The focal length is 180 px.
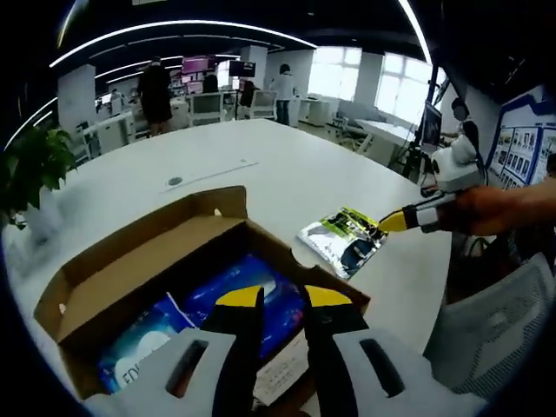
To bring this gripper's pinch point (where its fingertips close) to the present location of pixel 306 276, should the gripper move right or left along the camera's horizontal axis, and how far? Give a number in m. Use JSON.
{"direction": "right", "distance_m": 0.024}

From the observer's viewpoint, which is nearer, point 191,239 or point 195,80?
point 191,239

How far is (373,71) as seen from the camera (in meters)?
3.417

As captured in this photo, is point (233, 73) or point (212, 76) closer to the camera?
point (212, 76)

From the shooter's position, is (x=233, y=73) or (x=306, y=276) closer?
(x=306, y=276)

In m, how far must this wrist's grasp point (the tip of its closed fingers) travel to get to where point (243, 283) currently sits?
0.069

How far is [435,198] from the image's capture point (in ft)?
0.710

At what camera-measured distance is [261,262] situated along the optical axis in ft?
0.647

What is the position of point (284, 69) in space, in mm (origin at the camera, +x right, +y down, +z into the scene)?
(-2, -2671, 2837)

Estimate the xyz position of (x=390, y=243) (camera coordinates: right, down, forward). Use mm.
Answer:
(208, 73, 314)

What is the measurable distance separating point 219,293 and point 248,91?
11.478 ft

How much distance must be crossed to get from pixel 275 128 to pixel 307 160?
17.38 inches

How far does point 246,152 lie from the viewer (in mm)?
587

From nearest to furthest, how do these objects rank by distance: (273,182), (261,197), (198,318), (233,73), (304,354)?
(198,318) < (304,354) < (261,197) < (273,182) < (233,73)

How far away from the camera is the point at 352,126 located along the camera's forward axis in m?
3.566

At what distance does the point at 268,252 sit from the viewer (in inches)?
7.57

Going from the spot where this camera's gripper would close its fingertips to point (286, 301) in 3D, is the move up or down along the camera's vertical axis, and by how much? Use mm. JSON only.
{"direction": "down", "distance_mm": 45}

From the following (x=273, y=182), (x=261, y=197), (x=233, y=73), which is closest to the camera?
(x=261, y=197)

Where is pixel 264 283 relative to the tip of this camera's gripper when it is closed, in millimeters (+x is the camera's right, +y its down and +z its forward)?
(-18, 29, 53)

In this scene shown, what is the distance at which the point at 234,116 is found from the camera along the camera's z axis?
11.726ft

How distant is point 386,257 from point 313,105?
4931 mm

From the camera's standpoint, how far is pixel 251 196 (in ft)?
1.272

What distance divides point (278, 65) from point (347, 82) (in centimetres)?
276.3

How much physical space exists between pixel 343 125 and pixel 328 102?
4.167ft

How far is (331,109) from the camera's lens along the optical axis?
447.7 cm

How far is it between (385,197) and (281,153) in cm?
36.5

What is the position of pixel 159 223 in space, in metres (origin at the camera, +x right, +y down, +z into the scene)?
(-0.204, 0.028, 0.248)
